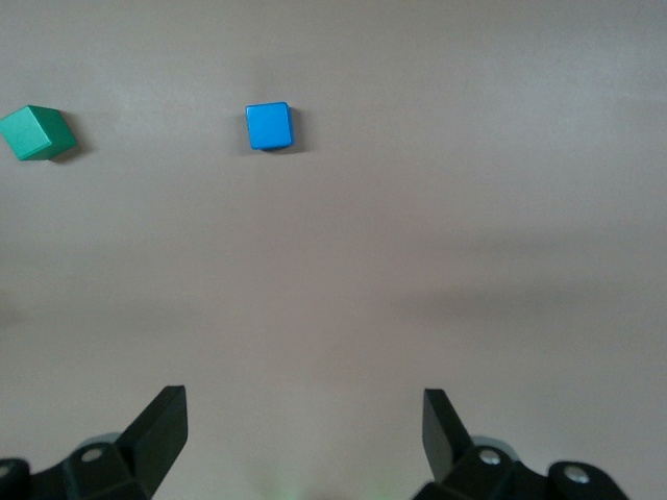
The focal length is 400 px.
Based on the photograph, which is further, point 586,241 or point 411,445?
point 411,445

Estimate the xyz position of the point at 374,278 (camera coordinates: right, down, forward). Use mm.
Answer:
(54, 38, 567)

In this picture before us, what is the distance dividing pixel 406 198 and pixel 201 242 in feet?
0.94

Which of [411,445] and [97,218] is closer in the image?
[97,218]

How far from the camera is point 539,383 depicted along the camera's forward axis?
60.5 centimetres

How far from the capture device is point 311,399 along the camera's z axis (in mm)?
611

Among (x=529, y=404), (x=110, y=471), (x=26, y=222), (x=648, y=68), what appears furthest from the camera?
(x=529, y=404)

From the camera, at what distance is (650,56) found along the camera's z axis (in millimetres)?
502

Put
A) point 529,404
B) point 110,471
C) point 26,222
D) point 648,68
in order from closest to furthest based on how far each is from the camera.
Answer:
point 110,471 < point 648,68 < point 26,222 < point 529,404

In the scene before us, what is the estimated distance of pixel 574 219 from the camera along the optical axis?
549 mm

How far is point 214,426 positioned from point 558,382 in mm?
530

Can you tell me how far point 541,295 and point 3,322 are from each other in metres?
0.78

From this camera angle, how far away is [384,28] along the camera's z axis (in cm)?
49.6

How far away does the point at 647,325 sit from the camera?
584 mm

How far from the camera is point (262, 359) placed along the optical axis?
59.5 centimetres

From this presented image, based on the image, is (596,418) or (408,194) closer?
(408,194)

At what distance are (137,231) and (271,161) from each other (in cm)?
21.0

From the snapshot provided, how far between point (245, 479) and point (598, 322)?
0.59 meters

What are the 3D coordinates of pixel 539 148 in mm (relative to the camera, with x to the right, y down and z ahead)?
(267, -136, 527)

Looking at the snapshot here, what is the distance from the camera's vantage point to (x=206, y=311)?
57.8 centimetres

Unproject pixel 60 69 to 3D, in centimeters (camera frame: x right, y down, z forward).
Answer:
(-34.8, -23.1, 50.4)

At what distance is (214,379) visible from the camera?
0.60m

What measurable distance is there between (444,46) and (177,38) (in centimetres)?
33.3
